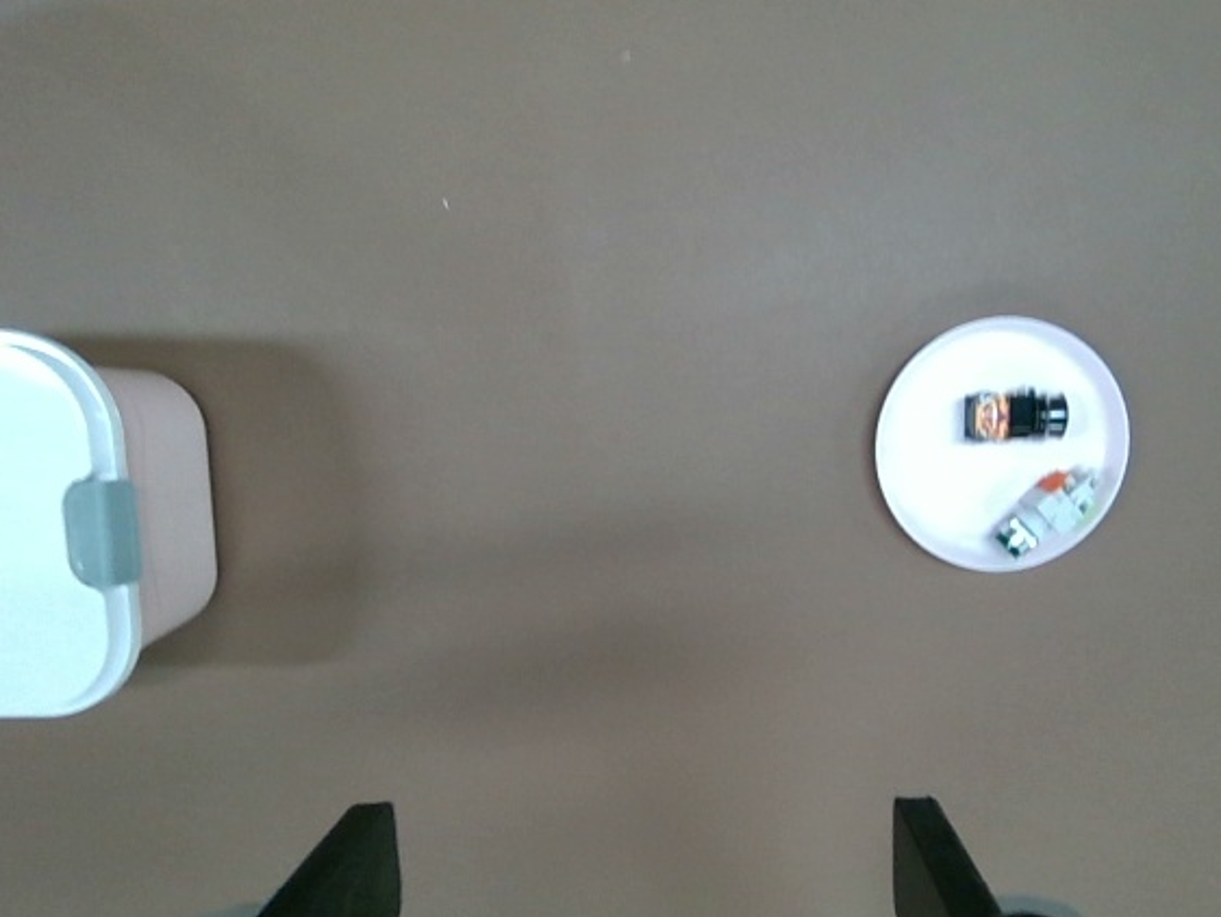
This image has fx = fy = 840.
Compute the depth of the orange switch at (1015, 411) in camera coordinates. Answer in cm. 60.0 centimetres
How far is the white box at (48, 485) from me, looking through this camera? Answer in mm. 492 millimetres
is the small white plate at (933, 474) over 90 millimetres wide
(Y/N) Y
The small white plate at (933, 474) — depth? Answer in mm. 632 millimetres
